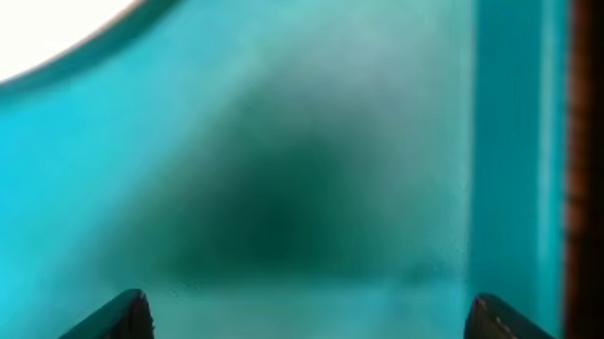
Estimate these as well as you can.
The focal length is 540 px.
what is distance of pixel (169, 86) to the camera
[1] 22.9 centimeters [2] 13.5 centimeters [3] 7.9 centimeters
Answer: 2
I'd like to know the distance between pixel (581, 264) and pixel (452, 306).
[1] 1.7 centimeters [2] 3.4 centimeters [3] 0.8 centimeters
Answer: 2
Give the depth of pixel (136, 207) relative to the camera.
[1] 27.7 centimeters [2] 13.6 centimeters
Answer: 2
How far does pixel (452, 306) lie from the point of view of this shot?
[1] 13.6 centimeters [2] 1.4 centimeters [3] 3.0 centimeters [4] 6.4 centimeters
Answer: 1
